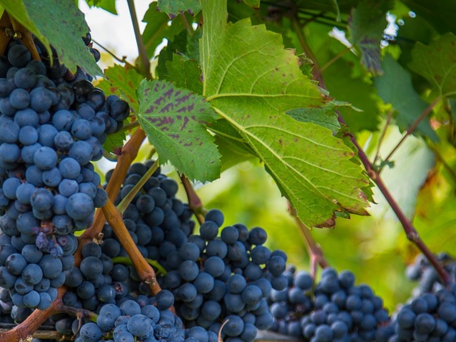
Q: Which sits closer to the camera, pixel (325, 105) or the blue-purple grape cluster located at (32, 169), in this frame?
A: Closer: the blue-purple grape cluster located at (32, 169)
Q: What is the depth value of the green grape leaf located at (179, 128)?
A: 64.7 cm from the camera.
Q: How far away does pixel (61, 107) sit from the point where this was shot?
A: It's roughly 60.9 cm from the lens.
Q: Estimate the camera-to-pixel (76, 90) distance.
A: Looks like 62.8 cm.
